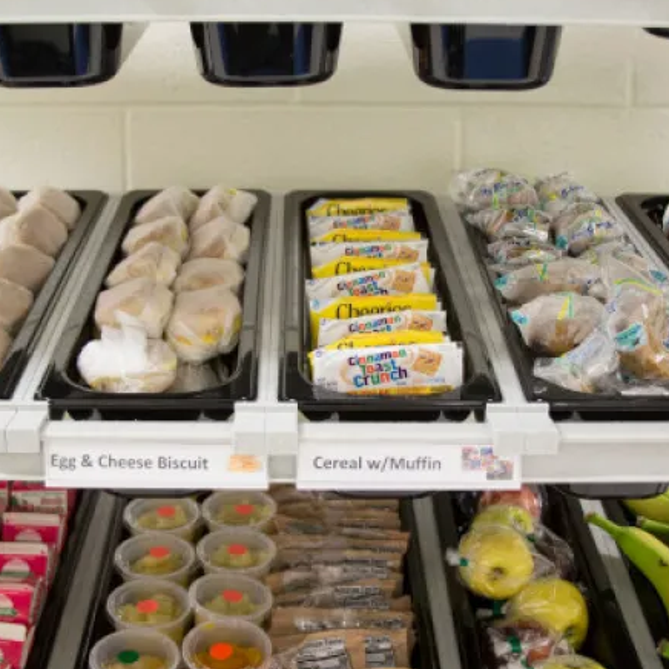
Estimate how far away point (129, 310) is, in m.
1.707
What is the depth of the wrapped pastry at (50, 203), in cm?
206.4
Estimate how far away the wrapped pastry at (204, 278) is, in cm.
183.4
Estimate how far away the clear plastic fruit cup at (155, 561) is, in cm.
198.3
